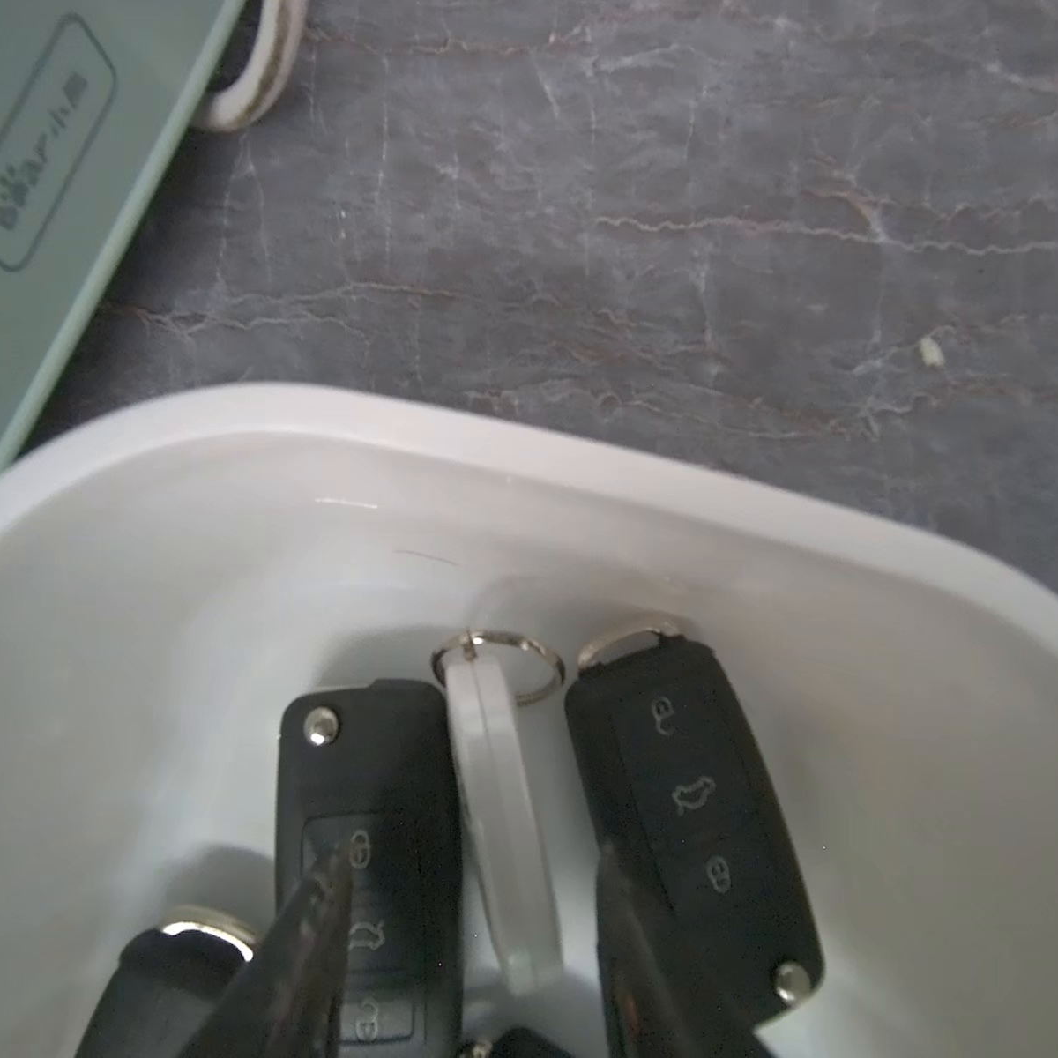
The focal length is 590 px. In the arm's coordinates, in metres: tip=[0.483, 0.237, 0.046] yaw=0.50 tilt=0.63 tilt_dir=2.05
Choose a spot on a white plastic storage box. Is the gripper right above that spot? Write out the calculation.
White plastic storage box: at (376, 424)
Going straight down, the gripper lands at: (475, 833)
Error right in the picture ≈ -0.012 m
Error up in the picture ≈ 0.057 m
Picture right, in the arm's axes = (cos(yaw), sin(yaw)) = (cos(0.50), sin(0.50)) = (0.878, 0.479)
Picture up, in the arm's axes = (-sin(yaw), cos(yaw)) = (-0.479, 0.878)
Move = error right * picture right + error up * picture up = -0.012 * (0.878, 0.479) + 0.057 * (-0.479, 0.878) = (-0.038, 0.044) m
New position = tip + move = (0.483, 0.237) + (-0.038, 0.044) = (0.445, 0.281) m
Distance to move = sqrt((-0.038)^2 + 0.044^2) = 0.058 m
Lined up (within 0.02 m)? 0.058 >= 0.02, so no
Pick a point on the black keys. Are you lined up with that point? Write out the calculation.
Black keys: at (369, 761)
Going straight down, the gripper lands at: (475, 833)
Error right in the picture ≈ -0.020 m
Error up in the picture ≈ 0.012 m
Picture right, in the arm's axes = (cos(yaw), sin(yaw)) = (cos(0.50), sin(0.50)) = (0.878, 0.479)
Picture up, in the arm's axes = (-sin(yaw), cos(yaw)) = (-0.479, 0.878)
Move = error right * picture right + error up * picture up = -0.020 * (0.878, 0.479) + 0.012 * (-0.479, 0.878) = (-0.023, 0.001) m
New position = tip + move = (0.483, 0.237) + (-0.023, 0.001) = (0.460, 0.238) m
Distance to move = sqrt((-0.023)^2 + 0.001^2) = 0.023 m
Lined up (within 0.02 m)? 0.023 >= 0.02, so no
